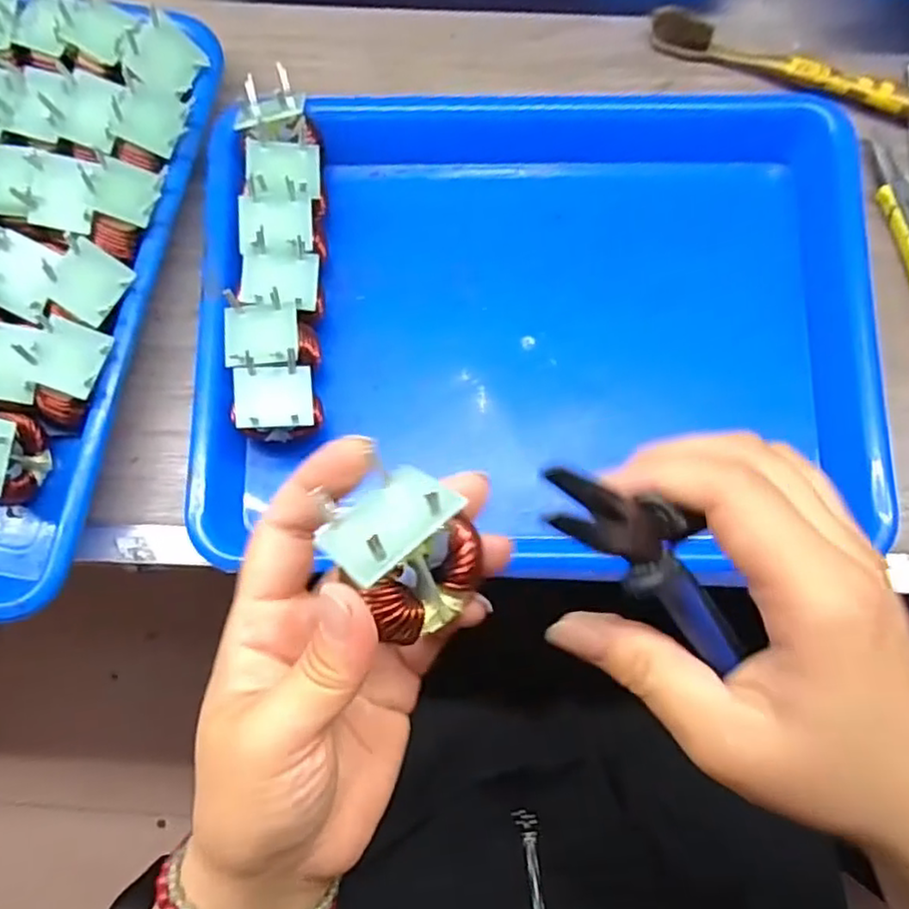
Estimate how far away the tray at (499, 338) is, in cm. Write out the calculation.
Edges: (194, 360), (883, 360)
Real size ≈ 35.4 cm
Size in the image = 883 − 194 = 689 px
Focal length ≈ 680 px
Depth = focal length × real size ÷ size in the image = 680 × 35.4 ÷ 689 = 34.9 cm
